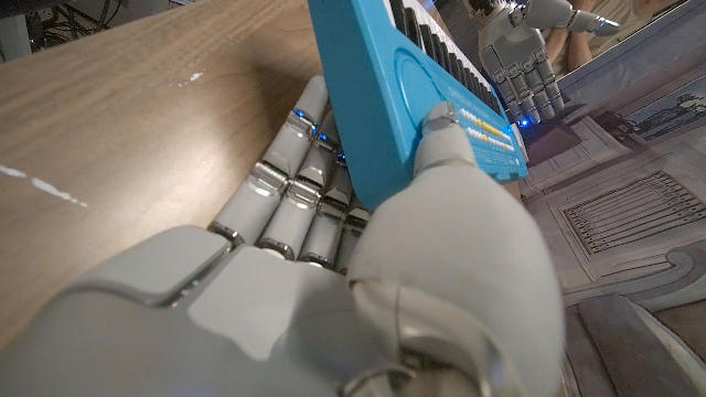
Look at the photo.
The image puts point (x=181, y=54) at a depth of 14.1 centimetres.
As the crow flies, point (x=290, y=20) to point (x=181, y=54) is 11.6 centimetres.
As for point (x=634, y=53) and point (x=268, y=63), the farther away is point (x=634, y=53).
Checking point (x=569, y=145) against point (x=146, y=64), the farther from the camera turns out to be point (x=569, y=145).
In this photo, of point (x=98, y=211) and point (x=290, y=20), the more distant one is point (x=290, y=20).
A straight line from point (x=569, y=145) to point (x=634, y=53) would be 34.4 centimetres long.
